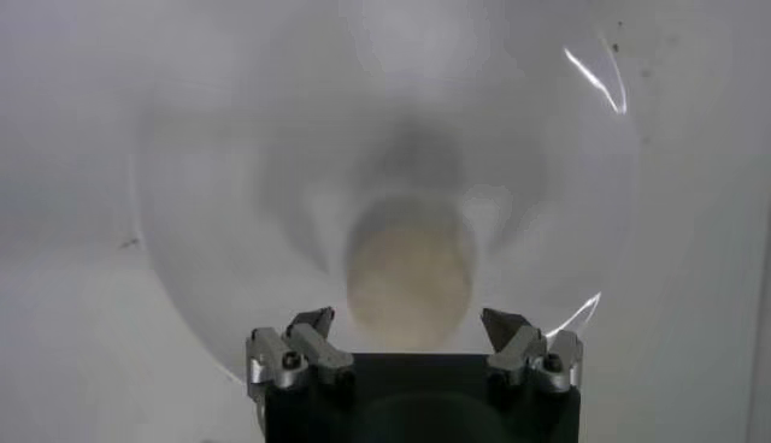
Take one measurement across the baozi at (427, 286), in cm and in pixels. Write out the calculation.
Actual size ≈ 8.2 cm
Edges: (348, 286), (470, 286)
Size in the image = 470 − 348 = 122 px
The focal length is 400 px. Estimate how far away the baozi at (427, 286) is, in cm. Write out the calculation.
Depth = focal length × actual size / size in the image = 400 × 8.2 / 122 = 26.9 cm
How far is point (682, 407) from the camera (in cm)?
31.2
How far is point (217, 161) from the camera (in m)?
0.235
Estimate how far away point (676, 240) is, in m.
0.293
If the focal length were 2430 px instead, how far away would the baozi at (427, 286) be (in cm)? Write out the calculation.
Depth = focal length × actual size / size in the image = 2430 × 8.2 / 122 = 163.3 cm
